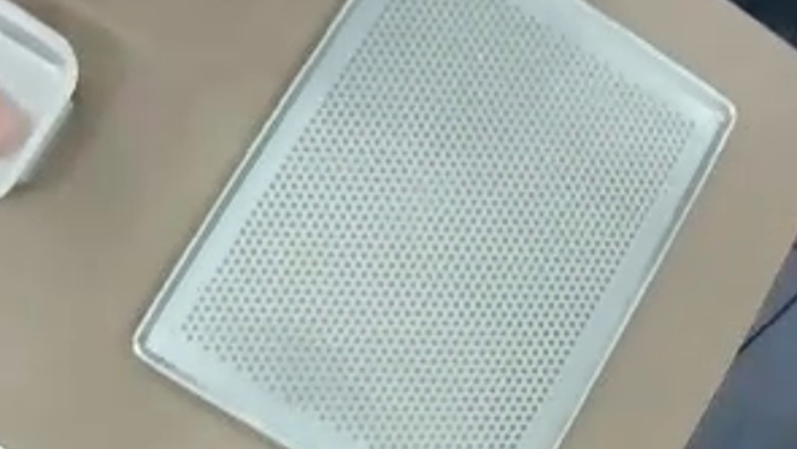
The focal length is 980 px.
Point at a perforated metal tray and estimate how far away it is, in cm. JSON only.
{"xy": [403, 293], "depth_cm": 71.4}
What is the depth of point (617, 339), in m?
0.735
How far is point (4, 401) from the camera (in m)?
0.668
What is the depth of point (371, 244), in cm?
71.3
